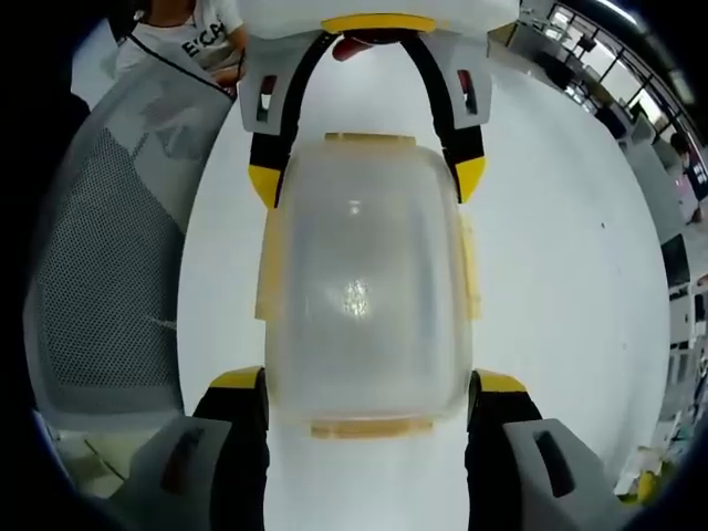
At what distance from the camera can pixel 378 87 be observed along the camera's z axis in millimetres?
263

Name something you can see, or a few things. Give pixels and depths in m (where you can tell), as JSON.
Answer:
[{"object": "chair", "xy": [105, 254]}, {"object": "container", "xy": [365, 282], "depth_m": 0.111}]

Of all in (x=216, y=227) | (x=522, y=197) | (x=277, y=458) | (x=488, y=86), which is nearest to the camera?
(x=488, y=86)

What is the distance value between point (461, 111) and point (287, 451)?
27.1 centimetres

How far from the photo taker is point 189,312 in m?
0.177

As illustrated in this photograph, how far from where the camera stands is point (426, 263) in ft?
0.376

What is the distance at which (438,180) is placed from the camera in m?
0.125

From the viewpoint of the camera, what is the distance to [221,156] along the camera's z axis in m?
0.223

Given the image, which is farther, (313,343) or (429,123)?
(429,123)

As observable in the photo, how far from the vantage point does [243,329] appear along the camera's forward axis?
6.95 inches

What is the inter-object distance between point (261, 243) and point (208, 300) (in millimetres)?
74

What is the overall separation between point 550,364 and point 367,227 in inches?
9.46

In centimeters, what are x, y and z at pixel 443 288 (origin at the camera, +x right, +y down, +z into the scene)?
(4.1, 0.9, 11.3)

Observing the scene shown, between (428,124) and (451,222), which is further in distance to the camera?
(428,124)

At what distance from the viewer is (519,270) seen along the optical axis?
20.0 centimetres

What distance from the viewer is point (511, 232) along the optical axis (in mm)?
210

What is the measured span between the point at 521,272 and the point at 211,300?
30.1 centimetres

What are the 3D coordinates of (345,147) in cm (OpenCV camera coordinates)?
(-1.0, -7.3, 12.6)
